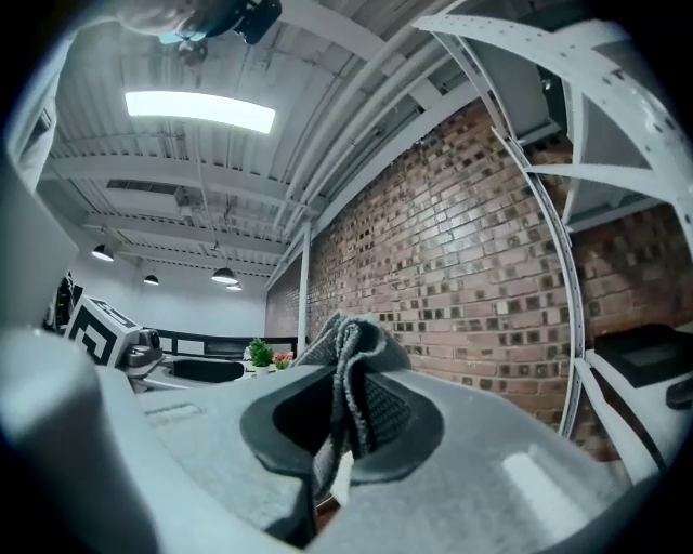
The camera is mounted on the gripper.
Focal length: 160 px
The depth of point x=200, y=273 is 12.4 feet.
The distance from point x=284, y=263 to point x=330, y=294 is 8.1 feet.
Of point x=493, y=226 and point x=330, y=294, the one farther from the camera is point x=330, y=294.
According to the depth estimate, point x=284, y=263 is 12.0 feet from the camera.
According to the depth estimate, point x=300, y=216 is 6.9 feet from the camera.
